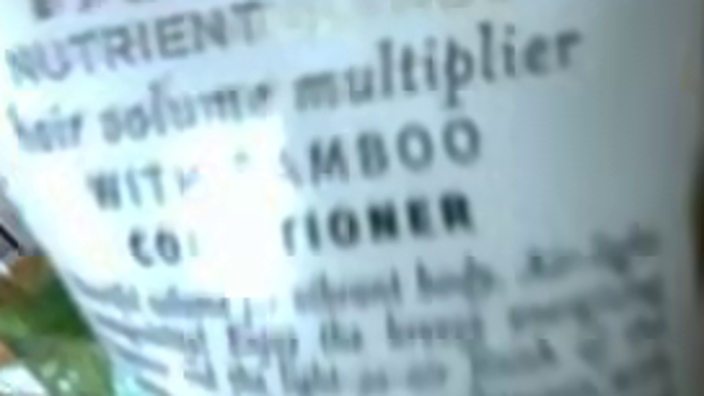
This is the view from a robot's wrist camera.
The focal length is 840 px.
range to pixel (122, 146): 5.9 centimeters.
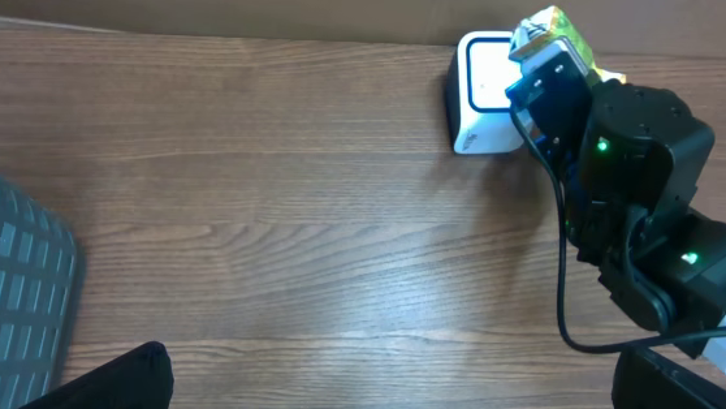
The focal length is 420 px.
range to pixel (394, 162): 51.9 centimeters.
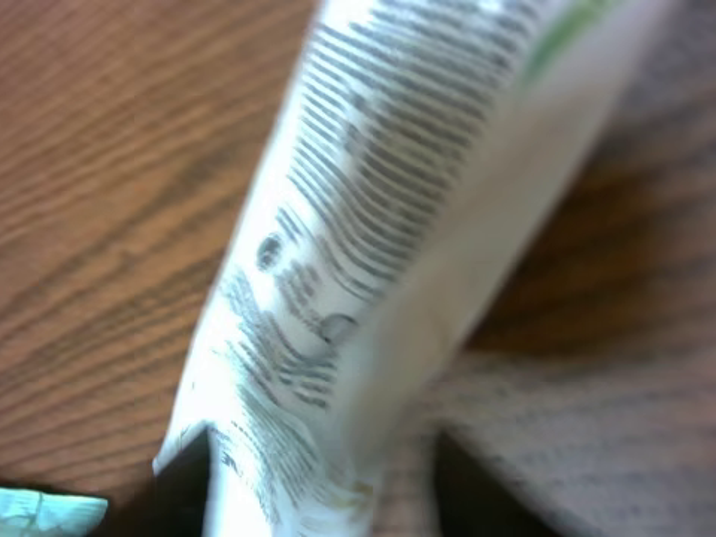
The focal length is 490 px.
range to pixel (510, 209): 10.0 centimeters.
